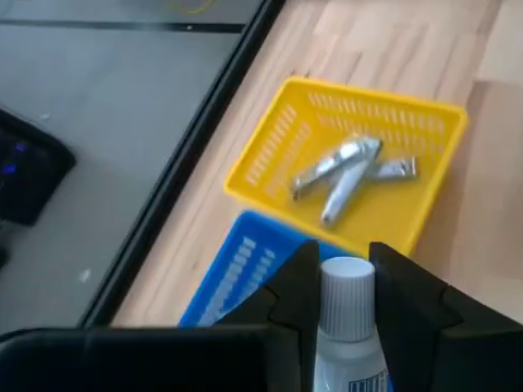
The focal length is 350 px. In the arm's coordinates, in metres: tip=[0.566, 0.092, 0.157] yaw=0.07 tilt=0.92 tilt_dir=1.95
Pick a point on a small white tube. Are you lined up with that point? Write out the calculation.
Small white tube: at (348, 316)
Spot straight below the gripper: (346, 260)
Gap right in the picture ≈ 0.005 m
Gap up in the picture ≈ -0.020 m
Picture right, in the arm's axes = (cos(yaw), sin(yaw)) = (cos(0.07), sin(0.07)) = (0.998, 0.070)
Picture up, in the arm's axes = (-sin(yaw), cos(yaw)) = (-0.070, 0.998)
Move = gap right * picture right + gap up * picture up = 0.005 * (0.998, 0.070) + (-0.020) * (-0.070, 0.998) = (0.006, -0.020) m
New position = tip + move = (0.566, 0.092) + (0.006, -0.020) = (0.572, 0.072) m
Length of the move = sqrt(0.006^2 + (-0.020)^2) = 0.021 m
Lined up (within 0.02 m)? 0.021 >= 0.02, so no
